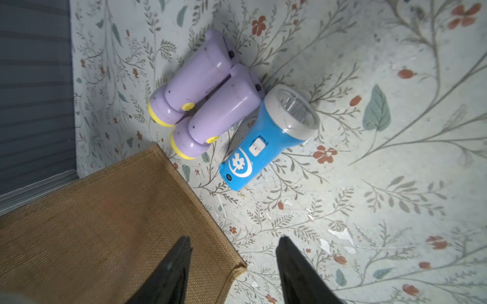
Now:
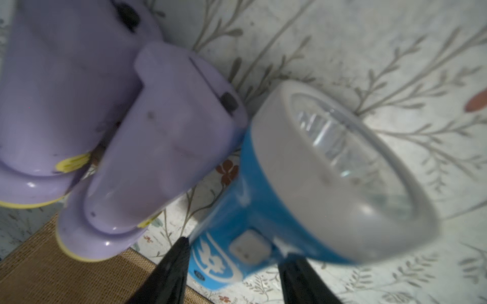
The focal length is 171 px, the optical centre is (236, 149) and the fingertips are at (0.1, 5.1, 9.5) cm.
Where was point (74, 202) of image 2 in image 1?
[184, 123]
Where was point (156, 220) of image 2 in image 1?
[207, 157]
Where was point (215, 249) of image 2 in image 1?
[241, 153]
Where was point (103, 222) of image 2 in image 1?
[195, 133]
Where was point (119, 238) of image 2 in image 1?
[197, 145]
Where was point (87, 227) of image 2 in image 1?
[188, 134]
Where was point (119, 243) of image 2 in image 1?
[197, 148]
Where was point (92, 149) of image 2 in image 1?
[198, 101]
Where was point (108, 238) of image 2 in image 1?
[194, 143]
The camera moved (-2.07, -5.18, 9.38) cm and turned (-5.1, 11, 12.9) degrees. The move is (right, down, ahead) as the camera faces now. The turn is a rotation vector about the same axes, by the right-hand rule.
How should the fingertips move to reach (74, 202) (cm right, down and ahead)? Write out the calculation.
In image 1: (184, 123)
Lens distortion: small
With the camera's turn undone = (184, 123) rotated by (5.1, -11, -12.9) degrees = (138, 122)
Parallax in y = 122 − 202 = -80 px
Pixels from centre = 122 − 149 = -27 px
Depth = (focal length × move down − pixels from centre × move ahead) ÷ parallax = (171 × (-5.18) − (-27) × 9.38) ÷ (-80) = (-885.78 − (-253.26)) ÷ (-80) = -632.52 ÷ (-80) = 7.9 cm
Right of the camera ≈ -7.5 cm
Down from the camera ≈ 2.3 cm
Offset = (right, down, depth) − fingertips = (-7.5, 2.3, 7.9) − (0.1, 5.1, 9.5) = (-7.6, -2.8, -1.6) cm
Would closing now pinch that exact spot? no
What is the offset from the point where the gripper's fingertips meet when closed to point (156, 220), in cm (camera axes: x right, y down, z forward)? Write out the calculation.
In image 1: (207, 157)
Lens distortion: small
With the camera's turn undone = (207, 157) rotated by (5.1, -11, -12.9) degrees = (173, 152)
Parallax in y = 152 − 220 = -68 px
Pixels from centre = 152 − 149 = 3 px
Depth = (focal length × move down − pixels from centre × move ahead) ÷ parallax = (171 × (-5.18) − 3 × 9.38) ÷ (-68) = (-885.78 − 28.14) ÷ (-68) = -913.92 ÷ (-68) = 13.4 cm
Right of the camera ≈ -6.2 cm
Down from the camera ≈ 5.2 cm
Offset = (right, down, depth) − fingertips = (-6.2, 5.2, 13.4) − (0.1, 5.1, 9.5) = (-6.3, 0.1, 3.9) cm
Would closing now pinch that exact spot? no
